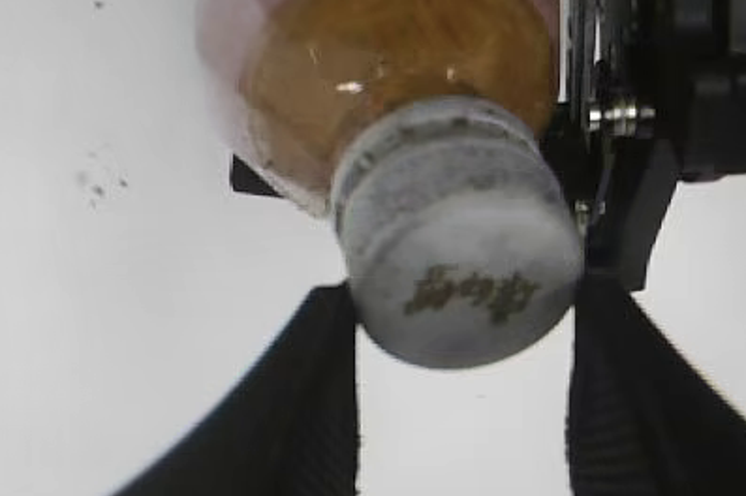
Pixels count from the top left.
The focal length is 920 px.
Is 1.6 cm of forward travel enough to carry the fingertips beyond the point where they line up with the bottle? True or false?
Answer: False.
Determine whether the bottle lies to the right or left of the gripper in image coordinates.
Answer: Left.
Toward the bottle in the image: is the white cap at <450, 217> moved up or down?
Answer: Up.
